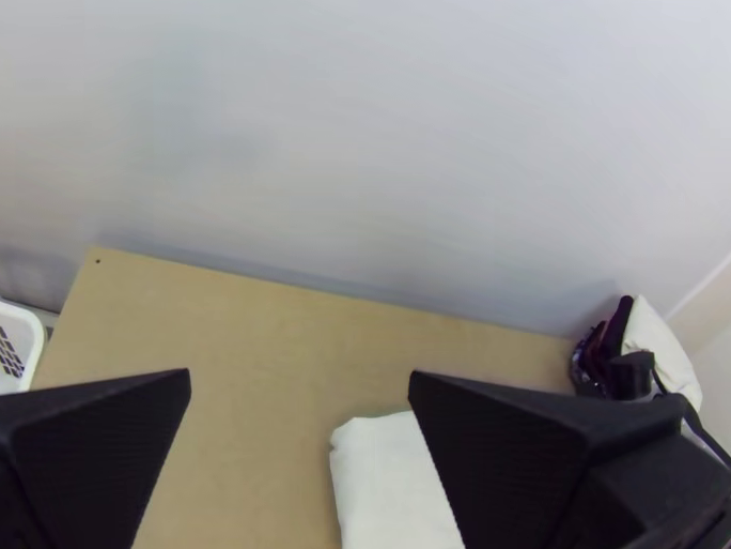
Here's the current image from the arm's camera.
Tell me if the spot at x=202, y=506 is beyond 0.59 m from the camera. no
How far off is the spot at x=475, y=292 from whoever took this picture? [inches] The camera is 26.8 in from the spot at x=475, y=292.
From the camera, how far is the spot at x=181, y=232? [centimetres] It's 51.2 cm away.
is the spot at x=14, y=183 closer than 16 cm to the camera no
